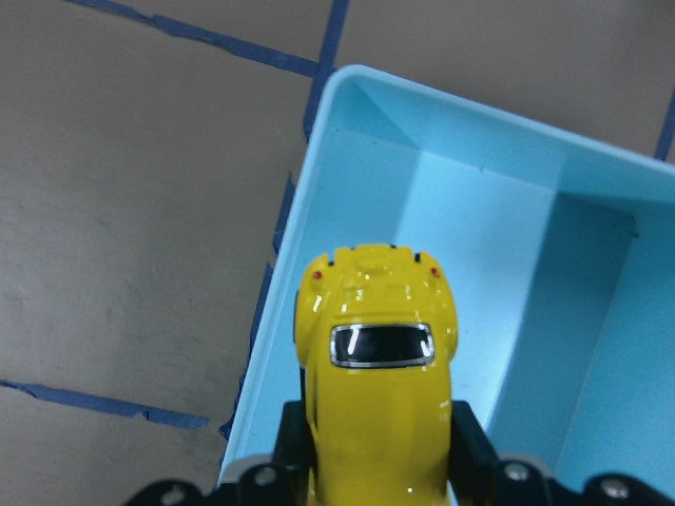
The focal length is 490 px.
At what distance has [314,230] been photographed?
31.3 centimetres

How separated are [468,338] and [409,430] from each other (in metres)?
0.212

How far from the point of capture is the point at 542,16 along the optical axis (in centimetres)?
31.4

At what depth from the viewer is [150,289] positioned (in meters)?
0.309

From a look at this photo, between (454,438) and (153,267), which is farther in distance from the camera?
(153,267)

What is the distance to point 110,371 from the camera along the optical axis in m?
0.313

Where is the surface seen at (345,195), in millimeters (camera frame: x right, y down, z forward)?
(1, -35, 312)

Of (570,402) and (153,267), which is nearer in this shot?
(153,267)

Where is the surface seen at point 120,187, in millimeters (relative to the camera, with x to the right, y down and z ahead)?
(-138, -39, 301)

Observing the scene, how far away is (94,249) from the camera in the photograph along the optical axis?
0.304 m

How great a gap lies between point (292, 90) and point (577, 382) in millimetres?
278

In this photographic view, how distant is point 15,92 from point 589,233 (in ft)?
1.227

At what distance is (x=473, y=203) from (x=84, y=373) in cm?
27.4

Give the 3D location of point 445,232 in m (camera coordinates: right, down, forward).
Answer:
(0.067, -0.011, 0.321)

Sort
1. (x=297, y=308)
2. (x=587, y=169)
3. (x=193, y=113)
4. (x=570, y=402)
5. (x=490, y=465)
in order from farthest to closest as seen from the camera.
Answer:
(x=570, y=402) > (x=193, y=113) > (x=587, y=169) > (x=297, y=308) > (x=490, y=465)

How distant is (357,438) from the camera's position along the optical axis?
13.0 centimetres

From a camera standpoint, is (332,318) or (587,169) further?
(587,169)

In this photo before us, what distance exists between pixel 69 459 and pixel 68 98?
0.230 metres

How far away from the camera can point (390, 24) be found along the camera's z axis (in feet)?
1.003

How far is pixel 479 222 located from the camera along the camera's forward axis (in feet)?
1.058

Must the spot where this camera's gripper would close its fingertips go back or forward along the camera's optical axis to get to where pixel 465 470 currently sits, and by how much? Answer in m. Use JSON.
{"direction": "back", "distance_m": 0.028}

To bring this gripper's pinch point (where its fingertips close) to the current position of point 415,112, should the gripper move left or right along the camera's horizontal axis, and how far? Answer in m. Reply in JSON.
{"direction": "right", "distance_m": 0.024}

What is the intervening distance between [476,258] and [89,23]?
280mm

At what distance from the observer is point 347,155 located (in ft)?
1.016

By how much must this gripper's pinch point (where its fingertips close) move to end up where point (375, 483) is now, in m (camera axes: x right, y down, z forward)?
(-0.002, 0.003, -0.028)

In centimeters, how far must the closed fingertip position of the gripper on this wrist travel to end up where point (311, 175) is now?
10.9

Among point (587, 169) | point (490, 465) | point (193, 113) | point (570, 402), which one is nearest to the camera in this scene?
point (490, 465)
